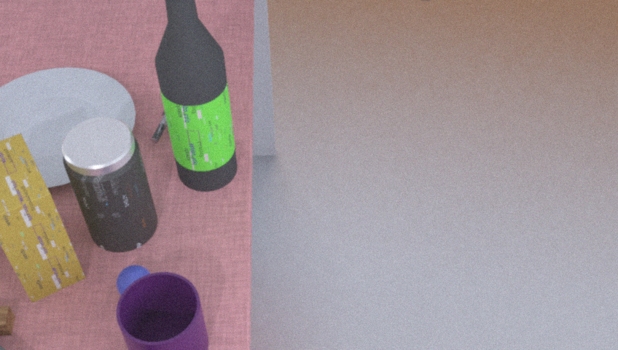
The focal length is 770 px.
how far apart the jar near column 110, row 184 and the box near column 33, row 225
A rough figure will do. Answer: 87 mm
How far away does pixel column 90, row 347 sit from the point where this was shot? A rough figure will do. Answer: 825 mm
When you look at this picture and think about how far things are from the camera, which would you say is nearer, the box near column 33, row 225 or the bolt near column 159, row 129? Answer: the box
